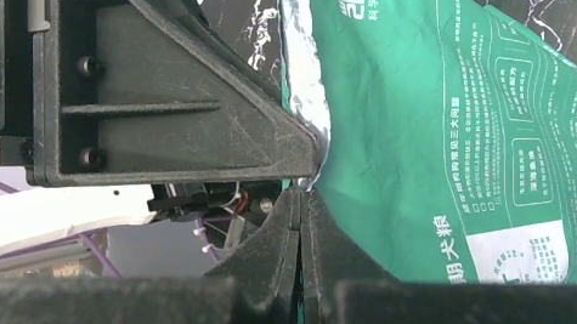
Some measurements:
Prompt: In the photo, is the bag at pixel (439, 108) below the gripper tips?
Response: Nope.

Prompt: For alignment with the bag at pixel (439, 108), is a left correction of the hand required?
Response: Nope.

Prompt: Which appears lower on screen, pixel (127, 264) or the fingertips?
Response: Pixel (127, 264).

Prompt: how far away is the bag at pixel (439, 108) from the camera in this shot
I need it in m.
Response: Around 0.192 m.

